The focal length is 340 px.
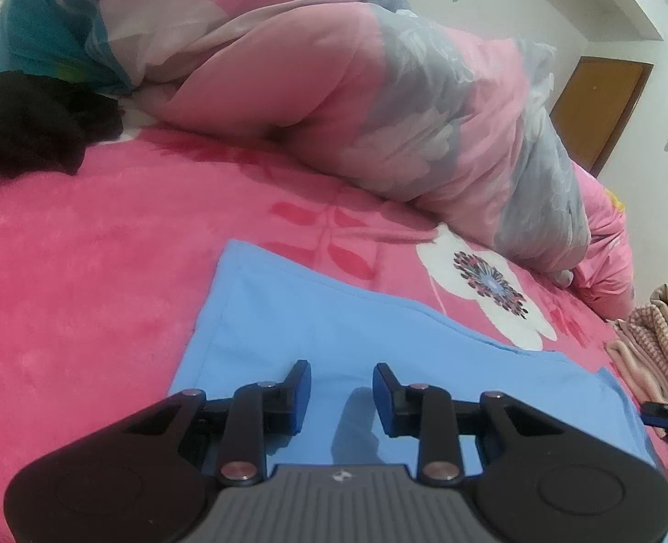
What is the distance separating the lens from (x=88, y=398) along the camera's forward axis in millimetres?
93

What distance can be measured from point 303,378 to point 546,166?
556 mm

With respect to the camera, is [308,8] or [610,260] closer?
[308,8]

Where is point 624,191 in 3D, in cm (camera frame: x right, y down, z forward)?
(167.2, -49.8, 142.2)

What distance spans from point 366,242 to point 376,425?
0.220 metres

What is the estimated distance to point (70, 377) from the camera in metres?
0.095

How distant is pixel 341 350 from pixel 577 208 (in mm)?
568

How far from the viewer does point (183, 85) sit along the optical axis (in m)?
0.292

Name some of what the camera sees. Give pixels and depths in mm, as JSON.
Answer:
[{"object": "pink floral blanket", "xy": [85, 275], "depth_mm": 136}, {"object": "brown door", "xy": [600, 110], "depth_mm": 1627}]

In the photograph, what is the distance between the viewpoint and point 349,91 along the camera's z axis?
12.32 inches

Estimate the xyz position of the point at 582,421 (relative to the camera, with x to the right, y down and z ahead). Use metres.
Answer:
(0.219, 0.129, 0.222)

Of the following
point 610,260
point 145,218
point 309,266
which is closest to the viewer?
point 145,218

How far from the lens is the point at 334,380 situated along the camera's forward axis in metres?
0.157

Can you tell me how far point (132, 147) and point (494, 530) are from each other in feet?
1.209

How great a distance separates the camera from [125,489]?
4.5 centimetres

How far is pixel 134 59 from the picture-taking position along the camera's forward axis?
26.5 centimetres

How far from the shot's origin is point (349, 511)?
47mm

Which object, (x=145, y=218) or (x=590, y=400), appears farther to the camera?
(x=590, y=400)
